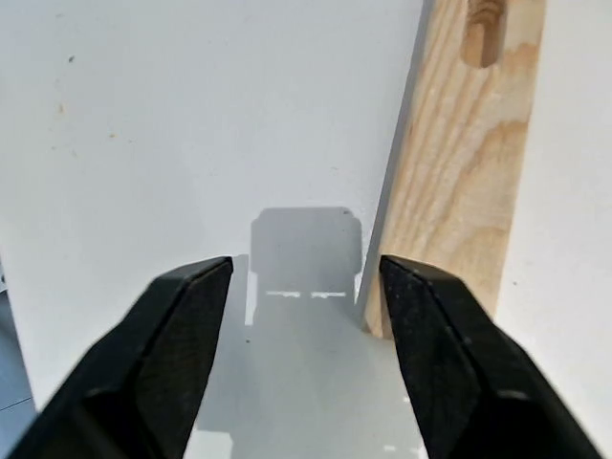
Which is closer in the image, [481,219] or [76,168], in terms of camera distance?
[481,219]

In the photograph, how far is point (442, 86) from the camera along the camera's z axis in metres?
0.108

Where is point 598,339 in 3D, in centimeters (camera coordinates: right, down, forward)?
(10.1, 3.2, 9.9)

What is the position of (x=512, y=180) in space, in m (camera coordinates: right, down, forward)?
(0.072, -0.023, 0.102)

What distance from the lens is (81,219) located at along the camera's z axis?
130 mm

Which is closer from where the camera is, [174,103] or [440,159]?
[440,159]

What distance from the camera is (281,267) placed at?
0.116m

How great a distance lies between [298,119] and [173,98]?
0.191 feet

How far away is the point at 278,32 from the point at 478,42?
80mm

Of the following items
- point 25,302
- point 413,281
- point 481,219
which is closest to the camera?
point 413,281

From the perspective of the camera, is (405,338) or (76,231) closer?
(405,338)

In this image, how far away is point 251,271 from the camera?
0.118m

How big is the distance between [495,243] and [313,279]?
6.6 centimetres

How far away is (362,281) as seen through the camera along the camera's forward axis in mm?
110

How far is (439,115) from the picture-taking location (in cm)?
10.7

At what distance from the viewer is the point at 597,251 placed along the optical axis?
3.98 inches

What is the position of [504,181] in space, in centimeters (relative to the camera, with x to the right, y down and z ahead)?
(7.0, -2.3, 10.2)

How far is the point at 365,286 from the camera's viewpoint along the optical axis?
110 millimetres

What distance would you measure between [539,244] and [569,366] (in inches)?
1.69

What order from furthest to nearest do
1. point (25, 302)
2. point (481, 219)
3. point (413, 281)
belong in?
point (25, 302) > point (481, 219) > point (413, 281)

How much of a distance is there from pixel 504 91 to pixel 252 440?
0.511ft

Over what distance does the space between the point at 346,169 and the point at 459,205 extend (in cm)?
4.3

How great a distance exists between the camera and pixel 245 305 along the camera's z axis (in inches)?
4.59
